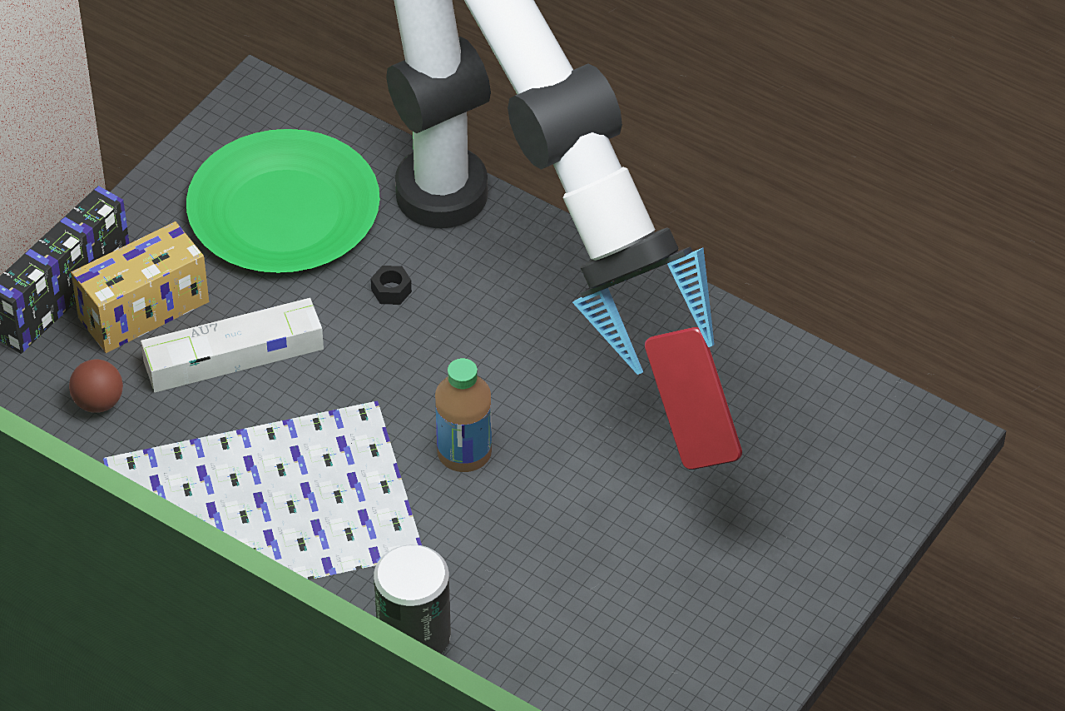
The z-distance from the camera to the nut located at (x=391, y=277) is 3.7 m.
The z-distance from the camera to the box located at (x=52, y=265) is 3.6 m.
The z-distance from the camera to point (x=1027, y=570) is 4.2 m.
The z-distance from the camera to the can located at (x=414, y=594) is 3.3 m.
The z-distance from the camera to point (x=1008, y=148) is 4.7 m.
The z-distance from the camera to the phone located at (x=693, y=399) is 3.3 m.
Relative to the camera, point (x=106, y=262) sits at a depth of 3.6 m.
